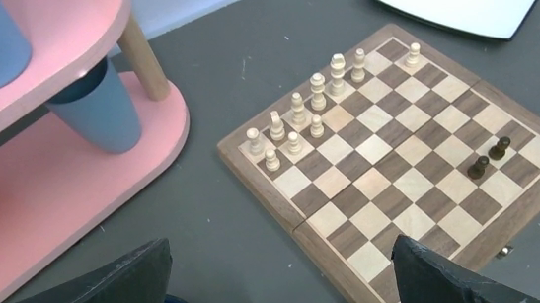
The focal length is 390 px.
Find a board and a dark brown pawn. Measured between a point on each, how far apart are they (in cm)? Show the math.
Board: at (383, 177), depth ≈ 40.6 cm
Dark brown pawn: at (497, 152), depth ≈ 39.4 cm
Difference in the image plane ≈ 11.7 cm
Depth difference = 40.6 - 39.4 = 1.2 cm
Total distance = √(difference in the image plane² + depth difference²) = √(11.7² + 1.2²) = 11.8 cm
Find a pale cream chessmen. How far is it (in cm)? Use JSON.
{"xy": [317, 81], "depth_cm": 41.8}
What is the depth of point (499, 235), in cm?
36.5
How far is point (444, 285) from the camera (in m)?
0.101
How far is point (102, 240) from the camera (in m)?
0.440
